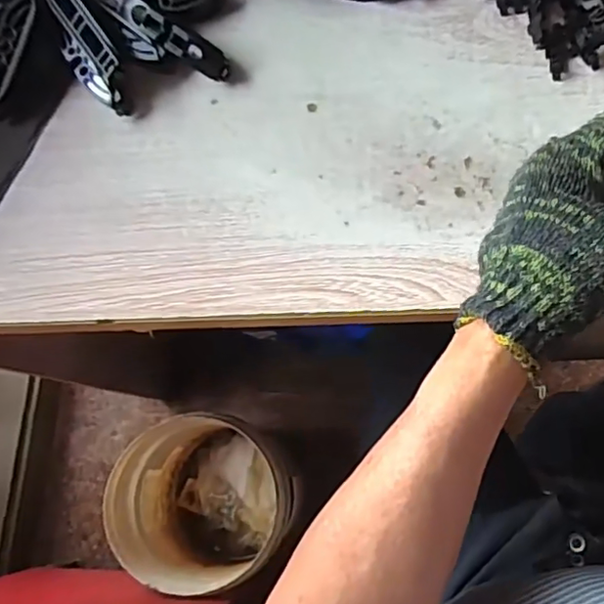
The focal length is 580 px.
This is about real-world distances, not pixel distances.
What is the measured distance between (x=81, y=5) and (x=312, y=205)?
18.4 centimetres

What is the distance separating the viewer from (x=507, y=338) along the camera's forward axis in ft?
0.862

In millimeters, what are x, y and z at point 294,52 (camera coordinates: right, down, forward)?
(0, -164, 413)

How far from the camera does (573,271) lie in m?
0.253

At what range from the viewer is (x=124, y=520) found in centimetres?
91.6

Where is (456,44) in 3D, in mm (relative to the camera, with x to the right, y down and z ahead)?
(106, -169, 389)

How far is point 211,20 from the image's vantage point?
1.410 ft

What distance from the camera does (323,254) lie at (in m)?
0.373

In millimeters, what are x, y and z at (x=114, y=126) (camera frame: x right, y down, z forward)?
(-117, -113, 429)

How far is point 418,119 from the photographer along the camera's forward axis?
0.383 metres

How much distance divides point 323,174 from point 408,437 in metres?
0.183

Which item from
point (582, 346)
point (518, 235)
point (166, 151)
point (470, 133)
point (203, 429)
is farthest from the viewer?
point (203, 429)

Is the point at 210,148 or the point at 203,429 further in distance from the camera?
the point at 203,429

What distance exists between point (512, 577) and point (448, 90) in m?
0.346

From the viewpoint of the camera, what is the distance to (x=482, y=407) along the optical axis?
27.8 centimetres

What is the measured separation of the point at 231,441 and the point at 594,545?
0.784m

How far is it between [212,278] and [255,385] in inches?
28.76

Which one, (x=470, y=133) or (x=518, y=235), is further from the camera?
(x=470, y=133)

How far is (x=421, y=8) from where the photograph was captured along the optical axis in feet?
1.318

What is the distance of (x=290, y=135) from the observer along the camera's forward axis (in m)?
0.400

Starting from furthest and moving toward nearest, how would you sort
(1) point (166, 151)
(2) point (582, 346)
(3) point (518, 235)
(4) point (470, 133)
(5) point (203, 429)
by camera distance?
(5) point (203, 429)
(2) point (582, 346)
(1) point (166, 151)
(4) point (470, 133)
(3) point (518, 235)

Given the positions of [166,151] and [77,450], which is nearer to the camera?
[166,151]

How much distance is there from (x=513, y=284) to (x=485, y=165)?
125mm
